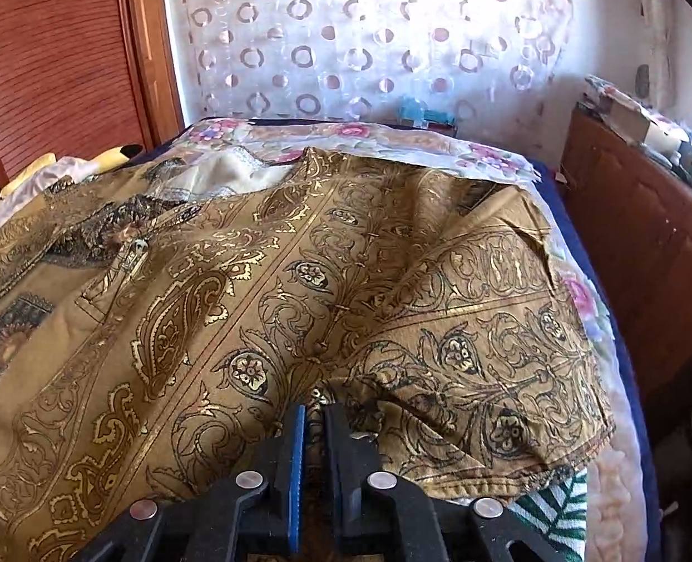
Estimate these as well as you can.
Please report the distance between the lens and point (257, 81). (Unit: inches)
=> 70.9 inches
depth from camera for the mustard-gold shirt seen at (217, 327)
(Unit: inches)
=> 5.5 inches
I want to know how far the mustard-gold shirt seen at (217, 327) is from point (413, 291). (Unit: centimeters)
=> 9.2 centimeters
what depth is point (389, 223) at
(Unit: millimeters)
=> 241 millimeters
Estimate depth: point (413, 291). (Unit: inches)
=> 6.6 inches
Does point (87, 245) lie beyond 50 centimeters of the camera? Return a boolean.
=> false
